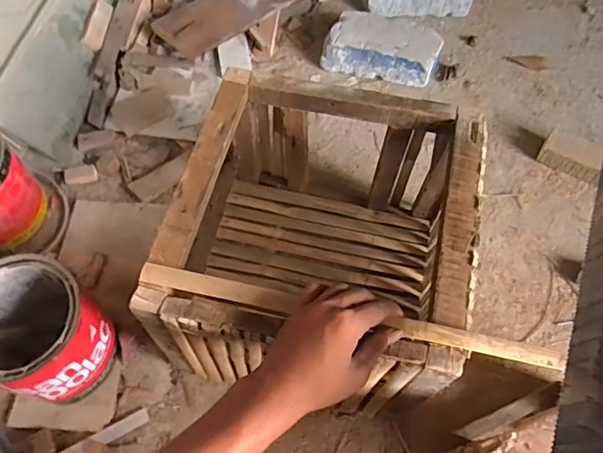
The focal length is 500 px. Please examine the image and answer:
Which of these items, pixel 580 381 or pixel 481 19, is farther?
pixel 481 19

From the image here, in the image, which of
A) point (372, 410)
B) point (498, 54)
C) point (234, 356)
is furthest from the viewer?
point (498, 54)

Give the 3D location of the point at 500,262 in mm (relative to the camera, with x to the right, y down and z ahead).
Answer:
(312, 57, 789)

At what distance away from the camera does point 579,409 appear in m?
0.451

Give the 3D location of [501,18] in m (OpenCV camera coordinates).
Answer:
(0.419, -0.436, 1.060)

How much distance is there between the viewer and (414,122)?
0.606m

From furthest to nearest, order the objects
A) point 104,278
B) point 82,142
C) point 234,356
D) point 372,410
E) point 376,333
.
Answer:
point 82,142 → point 104,278 → point 372,410 → point 234,356 → point 376,333

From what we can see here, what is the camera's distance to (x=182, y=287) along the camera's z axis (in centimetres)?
48.1

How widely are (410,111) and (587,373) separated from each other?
1.087 feet

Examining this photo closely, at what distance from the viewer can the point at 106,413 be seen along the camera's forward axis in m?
0.678

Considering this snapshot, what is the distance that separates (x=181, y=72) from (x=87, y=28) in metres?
0.186

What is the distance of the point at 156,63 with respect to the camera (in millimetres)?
964

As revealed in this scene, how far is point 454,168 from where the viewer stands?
0.554 metres

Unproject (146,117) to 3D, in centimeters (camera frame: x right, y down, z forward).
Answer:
(-28.6, -20.1, 92.8)

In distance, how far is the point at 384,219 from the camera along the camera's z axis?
0.781 metres

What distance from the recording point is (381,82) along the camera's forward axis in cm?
97.5

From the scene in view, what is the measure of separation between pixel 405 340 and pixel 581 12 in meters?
0.970

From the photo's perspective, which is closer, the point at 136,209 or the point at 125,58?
the point at 136,209

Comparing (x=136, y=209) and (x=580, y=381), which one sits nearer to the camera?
(x=580, y=381)

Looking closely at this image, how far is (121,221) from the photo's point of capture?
809mm

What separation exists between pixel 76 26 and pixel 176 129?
0.877 feet

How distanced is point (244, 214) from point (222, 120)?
233 millimetres

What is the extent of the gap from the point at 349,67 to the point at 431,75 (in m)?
0.157
